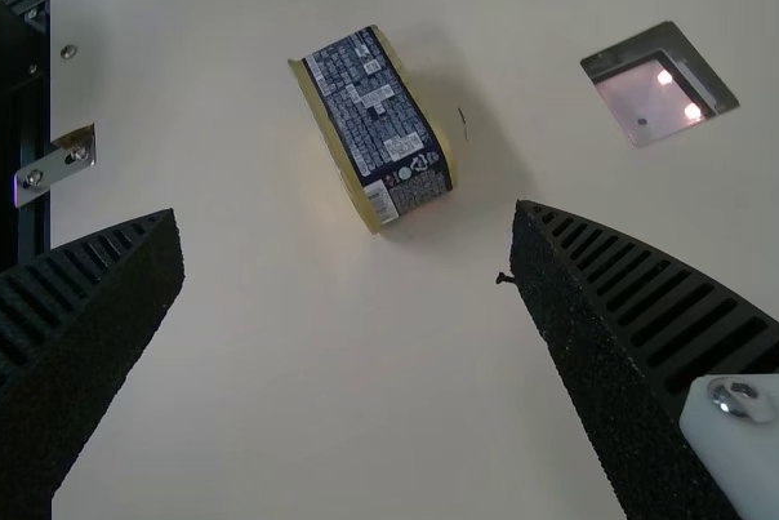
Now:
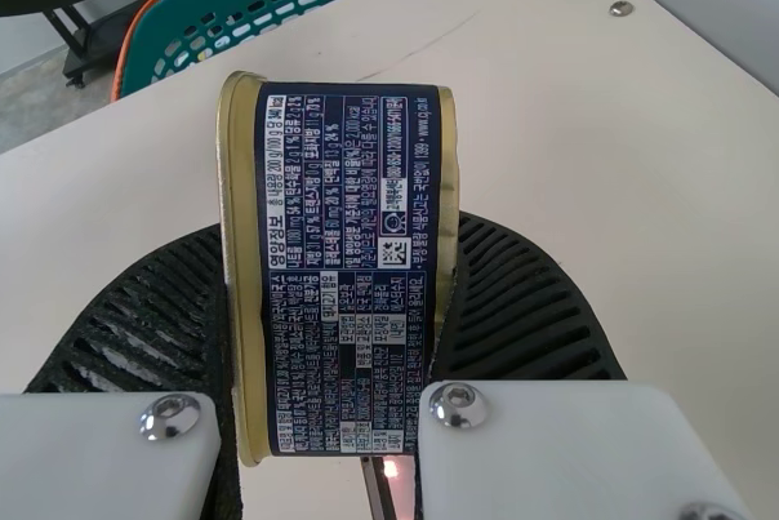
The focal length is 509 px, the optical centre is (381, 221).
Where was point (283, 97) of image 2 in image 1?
moved
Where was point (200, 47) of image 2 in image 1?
out of view
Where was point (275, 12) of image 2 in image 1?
out of view
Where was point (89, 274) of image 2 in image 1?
[248, 10]
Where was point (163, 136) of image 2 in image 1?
out of view
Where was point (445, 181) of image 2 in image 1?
moved
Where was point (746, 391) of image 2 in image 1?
out of view
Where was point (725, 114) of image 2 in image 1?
out of view
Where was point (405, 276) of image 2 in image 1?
moved
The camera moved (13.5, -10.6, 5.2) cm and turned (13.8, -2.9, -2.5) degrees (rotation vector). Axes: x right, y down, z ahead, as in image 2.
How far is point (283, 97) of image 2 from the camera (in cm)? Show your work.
Same point in image 1: it moved, so can't triangulate
Depth by eye ~ 9.6 cm
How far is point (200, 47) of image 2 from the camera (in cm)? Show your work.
Same point in image 1: out of view, so can't triangulate
Depth by eye ~ 71.9 cm
